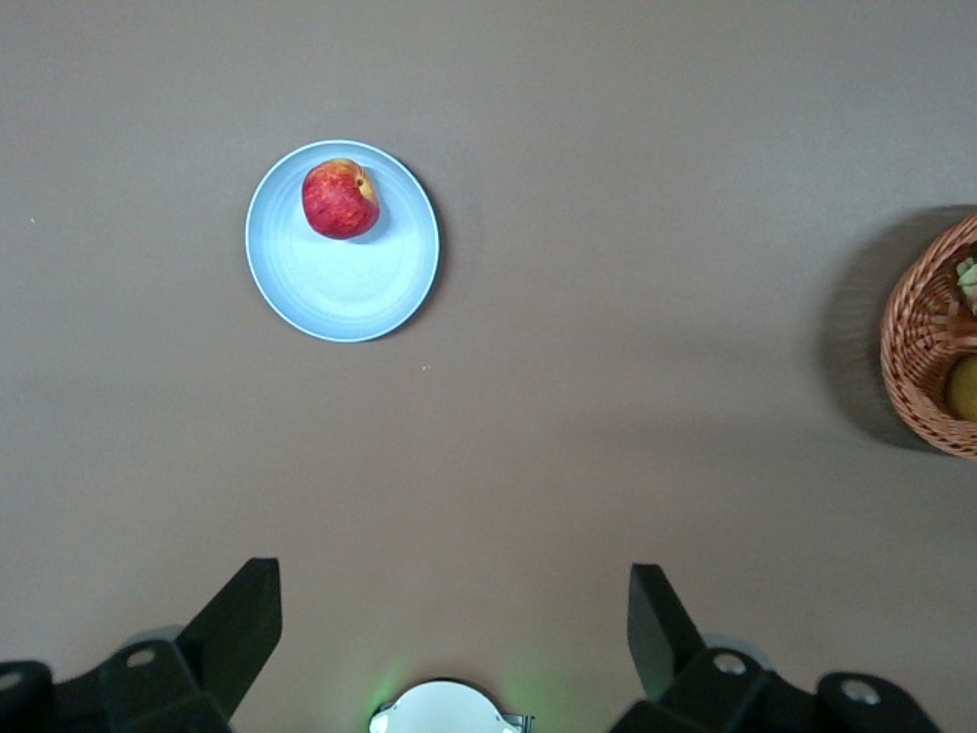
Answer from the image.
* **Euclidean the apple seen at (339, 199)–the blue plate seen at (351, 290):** 13.2 centimeters
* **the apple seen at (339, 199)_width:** 6.7 centimeters
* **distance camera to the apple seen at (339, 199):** 50.6 centimeters
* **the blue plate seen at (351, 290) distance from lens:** 62.1 centimeters
